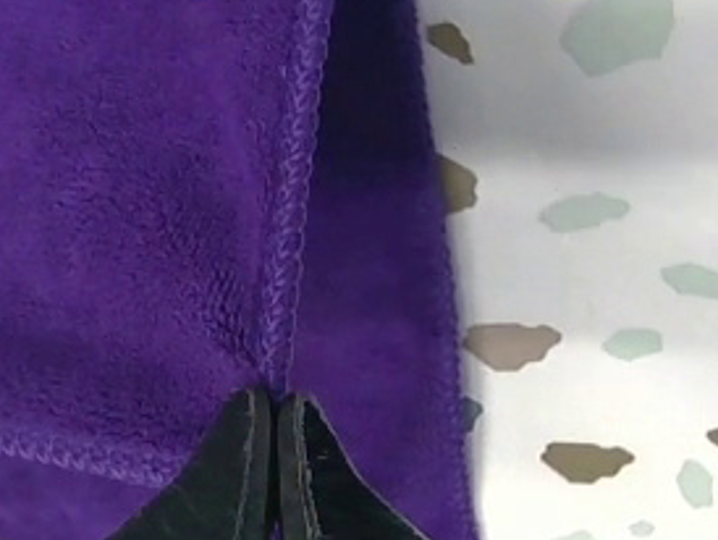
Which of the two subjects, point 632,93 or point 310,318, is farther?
point 310,318

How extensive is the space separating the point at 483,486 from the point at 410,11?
10.9 cm

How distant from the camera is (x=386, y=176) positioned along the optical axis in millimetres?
208

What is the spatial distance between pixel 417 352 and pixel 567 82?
6.6 centimetres

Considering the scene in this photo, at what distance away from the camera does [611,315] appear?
0.675 ft

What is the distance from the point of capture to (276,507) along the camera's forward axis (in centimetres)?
10.5

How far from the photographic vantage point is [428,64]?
198 millimetres

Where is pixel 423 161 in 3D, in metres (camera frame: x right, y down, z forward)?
(0.012, -0.021, 0.205)

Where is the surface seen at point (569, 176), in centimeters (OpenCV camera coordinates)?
(3.9, -1.7, 19.7)

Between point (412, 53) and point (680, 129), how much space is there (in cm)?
5.0

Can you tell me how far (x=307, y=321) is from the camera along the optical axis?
0.23m

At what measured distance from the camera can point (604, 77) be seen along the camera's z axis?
0.610 ft

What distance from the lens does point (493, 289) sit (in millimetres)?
214

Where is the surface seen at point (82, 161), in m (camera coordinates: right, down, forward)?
(-0.057, -0.022, 0.209)

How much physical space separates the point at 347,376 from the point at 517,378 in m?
0.04

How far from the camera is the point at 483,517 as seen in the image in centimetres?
24.2

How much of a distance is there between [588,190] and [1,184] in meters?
0.12

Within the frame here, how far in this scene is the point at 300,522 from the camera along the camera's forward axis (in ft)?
0.31

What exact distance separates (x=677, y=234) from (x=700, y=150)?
0.02 metres

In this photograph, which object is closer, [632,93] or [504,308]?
[632,93]
